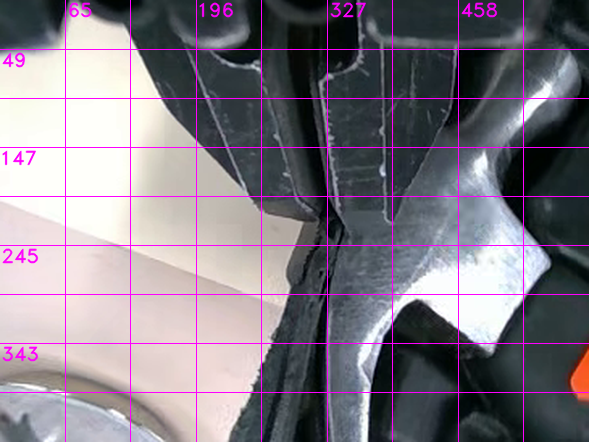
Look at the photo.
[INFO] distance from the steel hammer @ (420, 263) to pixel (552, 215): 3.3cm.
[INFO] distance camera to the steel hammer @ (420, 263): 10.8cm.
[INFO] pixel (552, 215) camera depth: 12.0cm.
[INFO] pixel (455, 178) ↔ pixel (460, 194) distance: 0.3cm.
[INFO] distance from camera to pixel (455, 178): 11.6cm.
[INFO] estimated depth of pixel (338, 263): 10.7cm.
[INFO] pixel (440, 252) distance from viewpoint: 11.0cm.
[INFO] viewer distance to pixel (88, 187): 22.3cm.
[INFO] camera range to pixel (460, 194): 11.5cm.
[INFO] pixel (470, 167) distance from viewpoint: 11.8cm.
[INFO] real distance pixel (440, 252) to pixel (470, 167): 1.9cm.
